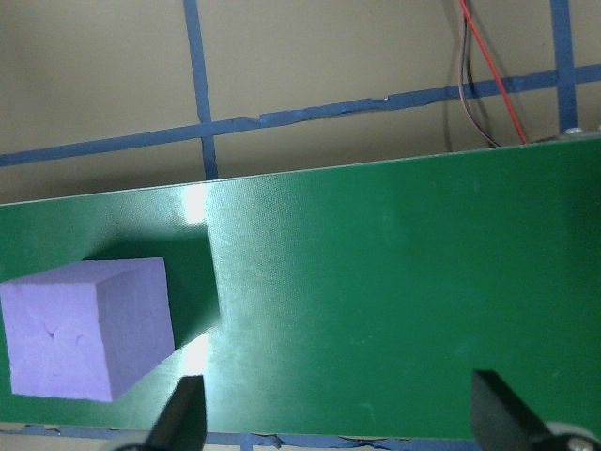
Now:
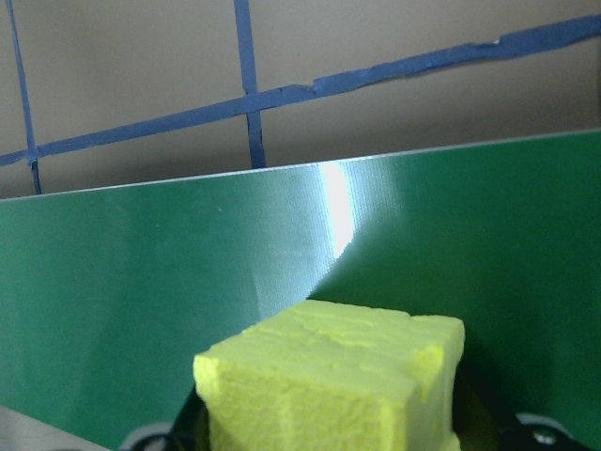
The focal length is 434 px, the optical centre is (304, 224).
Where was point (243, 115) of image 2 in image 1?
[198, 138]
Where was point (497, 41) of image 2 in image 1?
[386, 98]
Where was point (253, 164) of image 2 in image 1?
[206, 177]
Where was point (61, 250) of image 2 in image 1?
[39, 251]
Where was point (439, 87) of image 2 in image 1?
[351, 125]
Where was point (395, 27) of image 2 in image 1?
[320, 83]
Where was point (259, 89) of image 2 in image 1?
[213, 119]
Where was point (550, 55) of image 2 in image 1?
[417, 110]
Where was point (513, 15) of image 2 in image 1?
[395, 83]
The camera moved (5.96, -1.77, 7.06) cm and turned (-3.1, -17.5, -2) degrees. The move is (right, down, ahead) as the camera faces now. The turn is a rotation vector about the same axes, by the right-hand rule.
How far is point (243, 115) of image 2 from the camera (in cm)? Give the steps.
Same point in image 1: (198, 138)
Lens distortion: small
Corrected for the turn = (198, 138) rotated by (3.1, 17.5, 2) degrees = (336, 114)
Parallax in x = 336 - 243 = 93 px
Pixels from centre = 336 - 304 = 32 px
Depth = (focal length * move right - pixels from centre * move ahead) / parallax = (434 * 5.96 - 32 * 7.06) / 93 = (2586.64 - 225.92) / 93 = 2360.72 / 93 = 25.4 cm
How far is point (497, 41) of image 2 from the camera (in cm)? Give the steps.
Same point in image 1: (386, 98)
Lens distortion: small
Corrected for the turn = (386, 98) rotated by (3.1, 17.5, 2) degrees = (546, 61)
Parallax in x = 546 - 497 = 49 px
Pixels from centre = 546 - 304 = 242 px
Depth = (focal length * move right - pixels from centre * move ahead) / parallax = (434 * 5.96 - 242 * 7.06) / 49 = (2586.64 - 1708.52) / 49 = 878.12 / 49 = 17.9 cm
